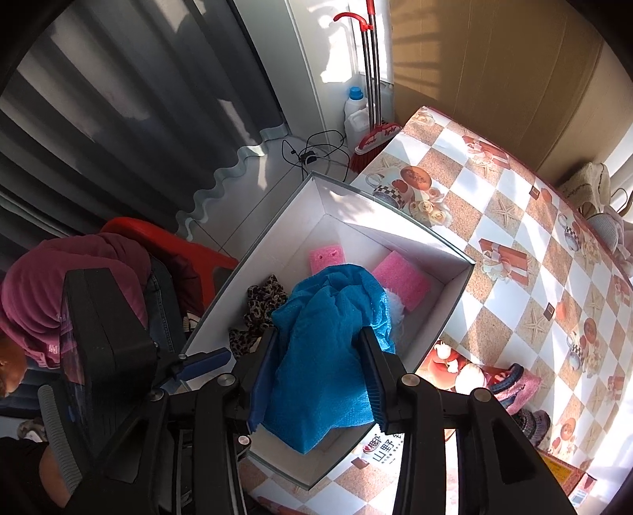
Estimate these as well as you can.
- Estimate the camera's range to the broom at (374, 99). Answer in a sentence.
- I'd say 0.645 m.
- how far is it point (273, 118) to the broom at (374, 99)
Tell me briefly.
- Approximately 0.579 m.
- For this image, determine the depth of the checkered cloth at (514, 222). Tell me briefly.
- Estimated at 0.291 m.
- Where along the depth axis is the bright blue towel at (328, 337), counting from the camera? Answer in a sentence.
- It's 0.105 m away.
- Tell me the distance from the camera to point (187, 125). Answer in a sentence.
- The camera is 0.744 m from point (187, 125).
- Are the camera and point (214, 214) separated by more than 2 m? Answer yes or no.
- no
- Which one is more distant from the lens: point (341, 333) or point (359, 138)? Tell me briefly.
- Looks like point (359, 138).
